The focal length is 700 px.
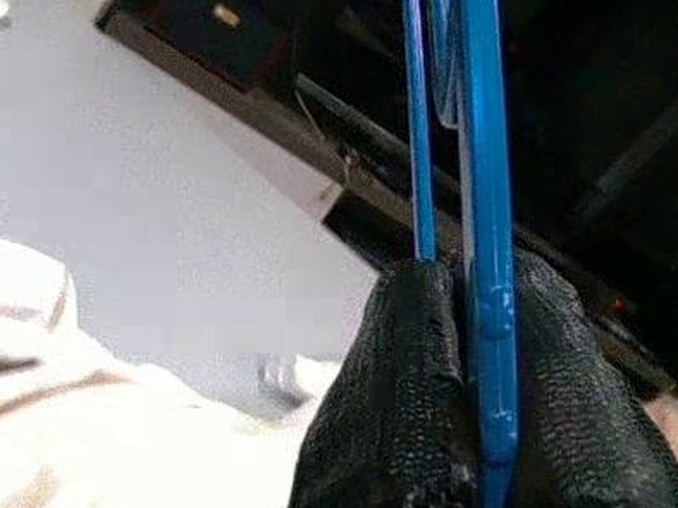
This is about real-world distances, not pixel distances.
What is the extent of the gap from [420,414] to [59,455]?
17.7cm

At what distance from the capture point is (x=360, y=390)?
0.07m

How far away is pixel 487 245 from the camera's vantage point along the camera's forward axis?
0.213ft

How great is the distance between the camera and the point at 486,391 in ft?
0.21

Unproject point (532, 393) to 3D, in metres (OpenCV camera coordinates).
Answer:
(0.018, 0.013, 0.065)

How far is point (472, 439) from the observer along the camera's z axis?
63mm

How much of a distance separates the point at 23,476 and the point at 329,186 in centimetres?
123.3

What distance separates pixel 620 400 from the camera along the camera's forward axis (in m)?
0.06

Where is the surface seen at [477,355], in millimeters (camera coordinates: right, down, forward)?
(13, 10, 65)

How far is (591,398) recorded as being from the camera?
6.3 cm

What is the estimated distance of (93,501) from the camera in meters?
0.20

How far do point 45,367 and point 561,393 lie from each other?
21.0 cm

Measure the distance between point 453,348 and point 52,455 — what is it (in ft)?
0.57

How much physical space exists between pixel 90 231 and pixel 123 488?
26.1cm

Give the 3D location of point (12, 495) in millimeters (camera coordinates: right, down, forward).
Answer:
(-85, 63, 194)

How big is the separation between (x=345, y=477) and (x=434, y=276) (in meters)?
0.03

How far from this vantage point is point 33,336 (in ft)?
1.00

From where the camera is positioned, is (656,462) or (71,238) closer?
(656,462)

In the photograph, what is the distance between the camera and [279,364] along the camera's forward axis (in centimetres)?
44.7
